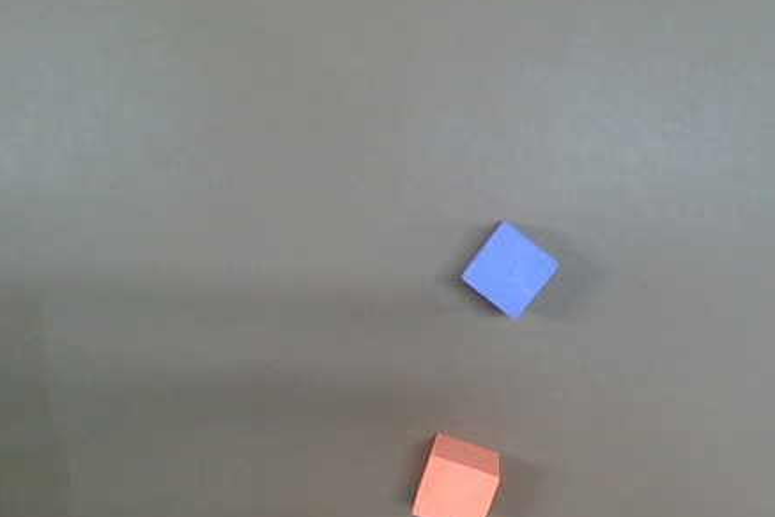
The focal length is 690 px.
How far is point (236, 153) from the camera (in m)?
0.612
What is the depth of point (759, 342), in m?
0.624
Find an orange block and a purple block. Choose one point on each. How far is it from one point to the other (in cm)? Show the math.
Orange block: pixel (464, 471), depth ~ 59.9 cm
Purple block: pixel (510, 268), depth ~ 56.8 cm
Difference across the image ~ 18.0 cm
Depth difference = 59.9 - 56.8 = 3.1 cm
Straight-line distance = sqrt(difference across the image**2 + depth difference**2) = sqrt(18.0**2 + 3.1**2) = 18.3 cm
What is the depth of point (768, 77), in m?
0.583
